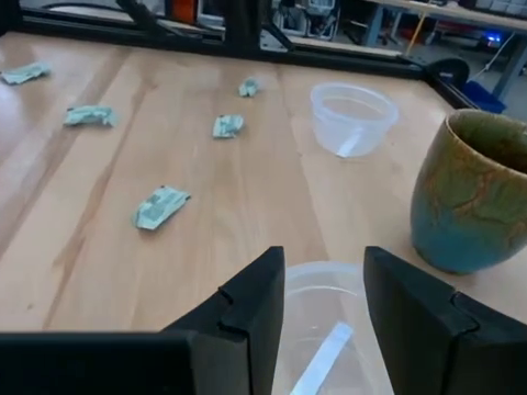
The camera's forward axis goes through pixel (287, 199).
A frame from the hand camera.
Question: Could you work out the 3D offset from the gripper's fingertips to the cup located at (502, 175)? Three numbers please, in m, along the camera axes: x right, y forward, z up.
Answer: (0.123, 0.111, 0.034)

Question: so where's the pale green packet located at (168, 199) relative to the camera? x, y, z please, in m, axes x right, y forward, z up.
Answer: (-0.102, 0.305, 0.001)

